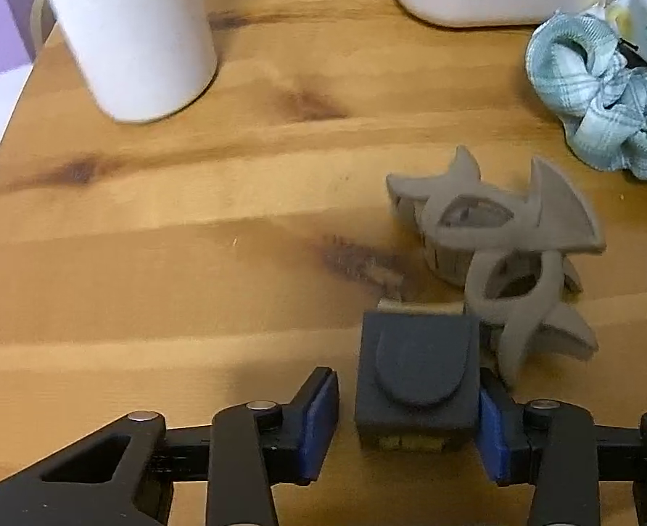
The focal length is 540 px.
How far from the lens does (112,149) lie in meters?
0.233

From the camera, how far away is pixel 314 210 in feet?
0.674

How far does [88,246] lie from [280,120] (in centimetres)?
9.6

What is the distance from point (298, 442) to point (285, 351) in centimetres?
7.8

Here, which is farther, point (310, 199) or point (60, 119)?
point (60, 119)

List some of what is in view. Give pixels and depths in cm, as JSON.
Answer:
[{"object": "dark block", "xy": [416, 382], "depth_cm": 12.1}]

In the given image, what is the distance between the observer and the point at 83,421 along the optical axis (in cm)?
17.3

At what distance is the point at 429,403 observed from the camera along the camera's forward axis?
0.389 feet

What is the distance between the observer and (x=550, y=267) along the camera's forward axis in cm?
14.9

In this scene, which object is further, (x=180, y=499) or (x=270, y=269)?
(x=270, y=269)

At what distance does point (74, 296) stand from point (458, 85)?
7.32 inches

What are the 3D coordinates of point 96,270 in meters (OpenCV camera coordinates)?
(-0.090, 0.003, 0.202)

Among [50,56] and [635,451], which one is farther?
[50,56]

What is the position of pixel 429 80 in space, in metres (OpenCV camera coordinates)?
(0.046, -0.083, 0.235)

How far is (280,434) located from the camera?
0.345 feet

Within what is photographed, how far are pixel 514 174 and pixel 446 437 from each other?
120mm

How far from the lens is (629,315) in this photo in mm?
170

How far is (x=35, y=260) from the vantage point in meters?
0.208
